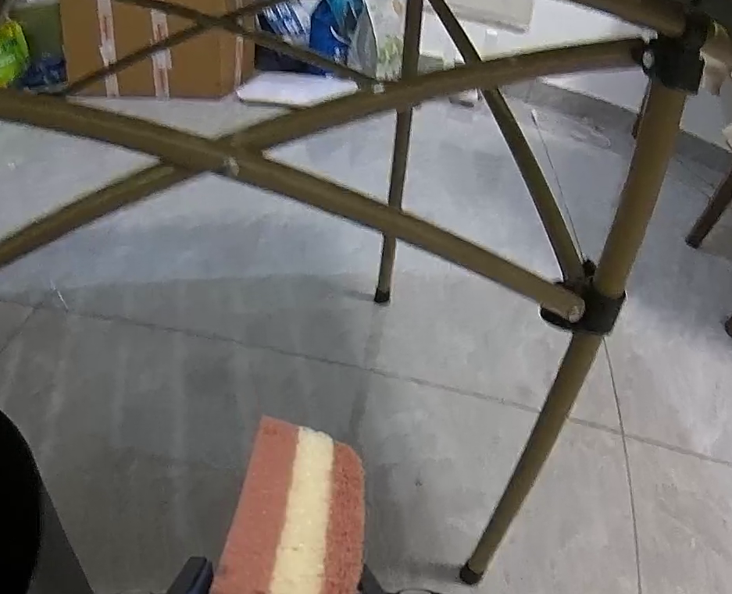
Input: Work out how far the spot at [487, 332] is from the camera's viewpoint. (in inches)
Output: Around 32.0 inches.
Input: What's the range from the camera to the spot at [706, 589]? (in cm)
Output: Depth: 51.4 centimeters.
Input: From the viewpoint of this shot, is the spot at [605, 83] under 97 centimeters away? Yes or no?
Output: No.
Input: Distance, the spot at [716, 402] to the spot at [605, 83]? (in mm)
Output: Around 1527 millimeters.
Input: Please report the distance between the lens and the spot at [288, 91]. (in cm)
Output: 161.7 centimeters, roughly.
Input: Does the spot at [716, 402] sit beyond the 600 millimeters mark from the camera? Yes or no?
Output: Yes.
